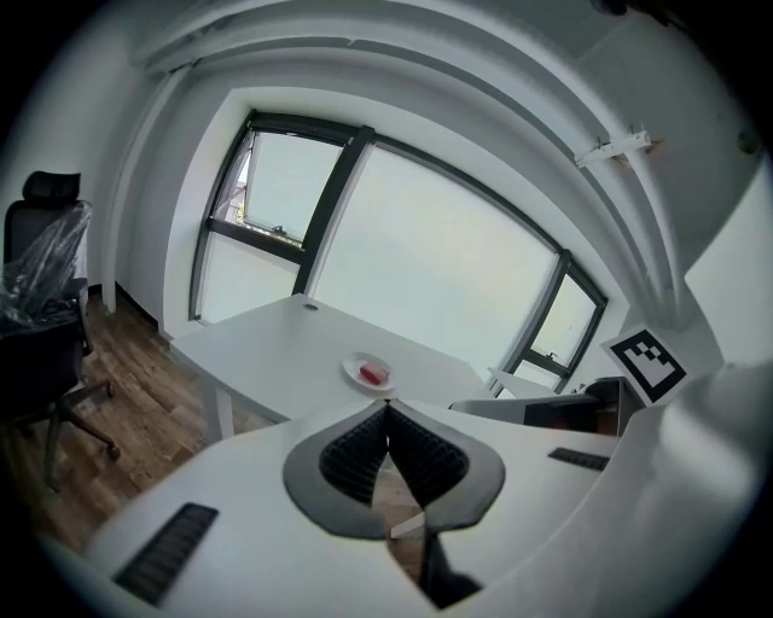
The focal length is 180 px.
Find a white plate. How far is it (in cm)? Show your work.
Position in the image: (358, 359)
Opposite edges: (345, 358), (394, 385)
Apparent span = √((394 − 345)² + (385 − 358)²) = 56 px
Physical span ≈ 14.0 cm
Depth = focal length × physical span ÷ apparent span = 180 × 14.0 ÷ 56 = 45.0 cm
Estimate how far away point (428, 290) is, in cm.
113.0
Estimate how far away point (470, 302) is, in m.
1.16
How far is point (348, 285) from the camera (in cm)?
111.1
